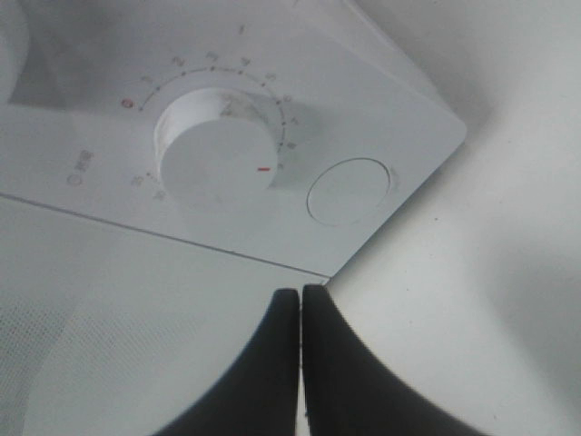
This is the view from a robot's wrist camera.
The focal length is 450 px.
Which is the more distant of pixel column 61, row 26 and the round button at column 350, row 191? The round button at column 350, row 191.
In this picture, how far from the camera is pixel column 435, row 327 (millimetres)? Approximately 190 millimetres.
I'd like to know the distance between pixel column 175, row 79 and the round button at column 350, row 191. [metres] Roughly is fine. Looks like 0.08 metres.
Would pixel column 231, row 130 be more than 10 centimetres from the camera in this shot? Yes
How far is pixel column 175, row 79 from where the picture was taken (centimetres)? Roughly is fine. Its depth is about 13 centimetres.
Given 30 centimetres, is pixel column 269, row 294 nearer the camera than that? Yes
